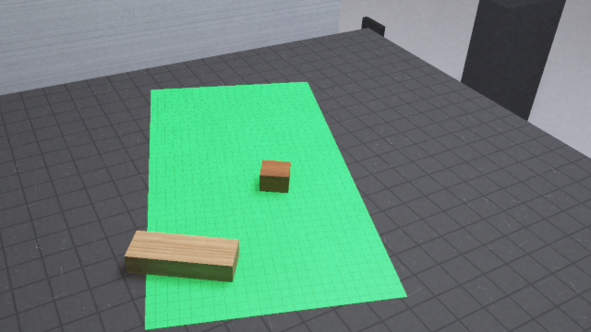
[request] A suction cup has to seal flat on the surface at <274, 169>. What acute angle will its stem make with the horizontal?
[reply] 90 degrees
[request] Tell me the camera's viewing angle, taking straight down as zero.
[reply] 55 degrees
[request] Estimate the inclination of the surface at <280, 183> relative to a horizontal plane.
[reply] 90 degrees
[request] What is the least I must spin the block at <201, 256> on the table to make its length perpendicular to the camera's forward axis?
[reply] 5 degrees
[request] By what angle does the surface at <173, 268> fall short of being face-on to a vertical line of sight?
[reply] 90 degrees
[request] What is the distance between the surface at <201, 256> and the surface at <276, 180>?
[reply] 15.4 centimetres
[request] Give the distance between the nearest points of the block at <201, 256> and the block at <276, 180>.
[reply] 11.3 centimetres
